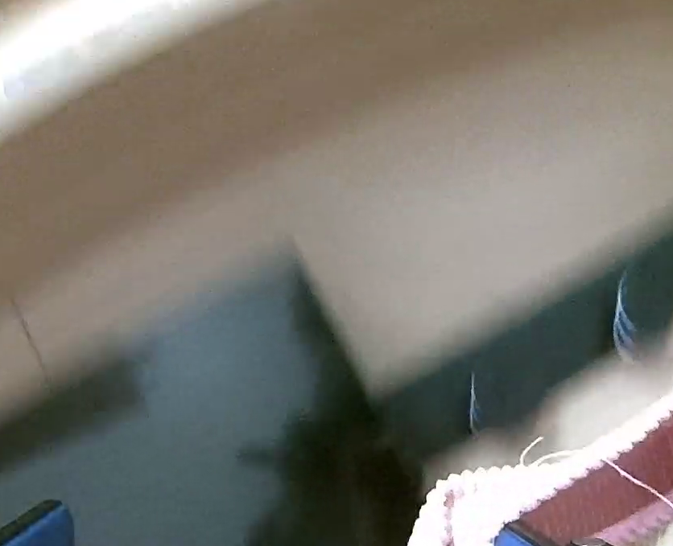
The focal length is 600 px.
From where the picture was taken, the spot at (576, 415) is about 0.50 metres away.
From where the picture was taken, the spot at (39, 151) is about 0.32 metres away.
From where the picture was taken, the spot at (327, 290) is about 0.50 metres away.
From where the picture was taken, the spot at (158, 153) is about 0.39 metres away.
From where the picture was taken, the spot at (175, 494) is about 0.37 metres away.
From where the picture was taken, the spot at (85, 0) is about 0.43 metres away.
